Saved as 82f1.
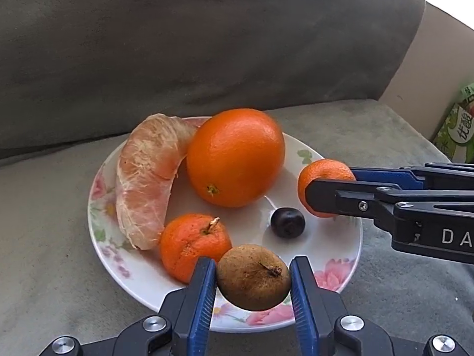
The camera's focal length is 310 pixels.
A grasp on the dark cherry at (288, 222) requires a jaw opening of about 2.4 cm.
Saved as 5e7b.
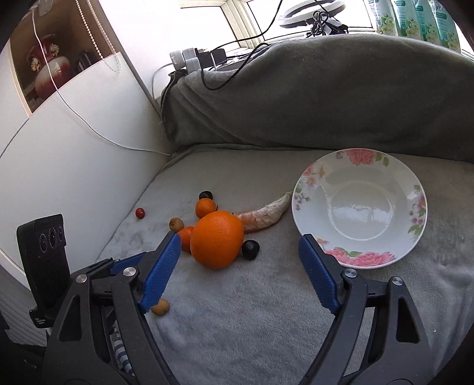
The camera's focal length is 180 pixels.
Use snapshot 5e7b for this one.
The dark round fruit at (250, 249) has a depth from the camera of 21.2 cm.
